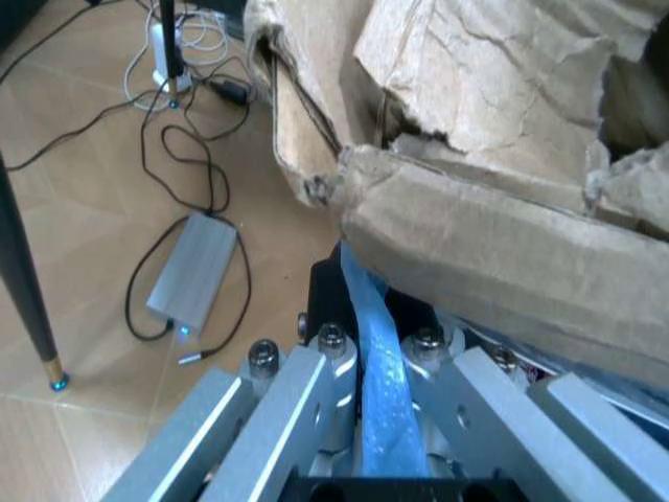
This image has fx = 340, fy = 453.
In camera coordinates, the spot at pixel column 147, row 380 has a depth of 78.3 cm.
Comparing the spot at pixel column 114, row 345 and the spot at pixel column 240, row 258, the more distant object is the spot at pixel column 240, row 258.
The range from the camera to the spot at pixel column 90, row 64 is 113.3 cm.
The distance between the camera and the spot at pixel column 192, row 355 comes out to 83.3 cm.
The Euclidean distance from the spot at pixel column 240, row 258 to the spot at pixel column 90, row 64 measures 75.3 cm.
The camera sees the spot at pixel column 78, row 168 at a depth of 96.3 cm.
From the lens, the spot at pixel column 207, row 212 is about 101.3 cm away.
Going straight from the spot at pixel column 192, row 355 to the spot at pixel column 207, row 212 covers 33.3 cm.
